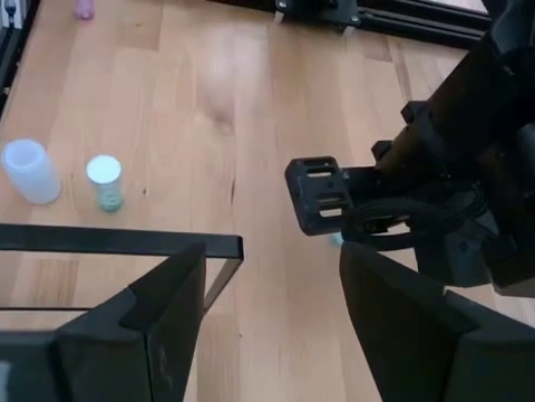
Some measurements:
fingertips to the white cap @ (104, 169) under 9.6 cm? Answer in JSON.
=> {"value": false}
